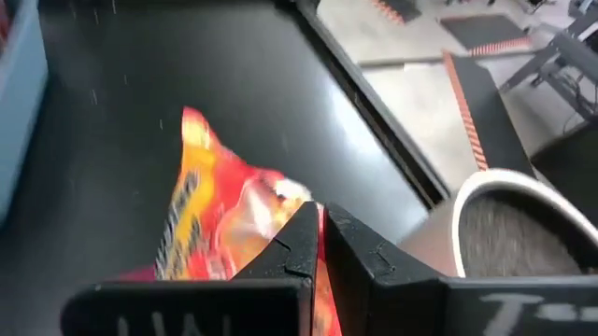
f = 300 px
how far away is the spot at pixel (565, 231) from the camera in this shot
Give it in inches. Use a full sentence.
From the viewpoint of this photo, the spot at pixel (565, 231) is 7.5 in away.
Quick one: depth of the spot at pixel (59, 273) (inches)? Use a full sentence.
From the viewpoint of this photo, the spot at pixel (59, 273) is 7.8 in away.
What is the distance between the spot at pixel (513, 105) and the spot at pixel (59, 273), measured point to point (inches)? Use a full sentence.
Between the spot at pixel (513, 105) and the spot at pixel (59, 273), the distance is 116.3 in.
Between the spot at pixel (525, 167) and the spot at pixel (313, 135), which is at greater depth? Use a full sentence.
From the camera's viewpoint, the farther of the spot at pixel (525, 167) and the spot at pixel (313, 135) is the spot at pixel (525, 167).
Taking depth into account, what's the distance between the spot at pixel (313, 135) and the spot at pixel (405, 294) (inches)? Use a full sentence.
The distance separating the spot at pixel (313, 135) and the spot at pixel (405, 294) is roughly 11.8 in.
